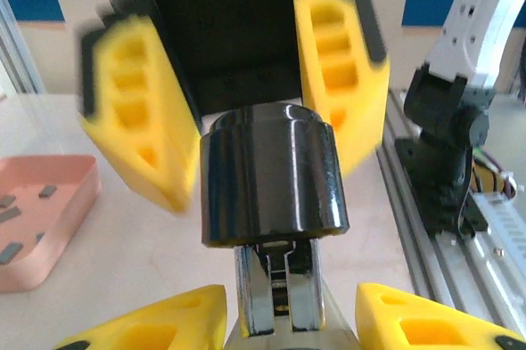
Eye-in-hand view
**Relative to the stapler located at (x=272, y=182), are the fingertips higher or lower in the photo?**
Lower

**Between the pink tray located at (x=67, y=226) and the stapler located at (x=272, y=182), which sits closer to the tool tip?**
The stapler

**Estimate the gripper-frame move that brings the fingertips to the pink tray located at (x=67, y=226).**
Left 0.237 m, down 0.142 m, forward 0.238 m

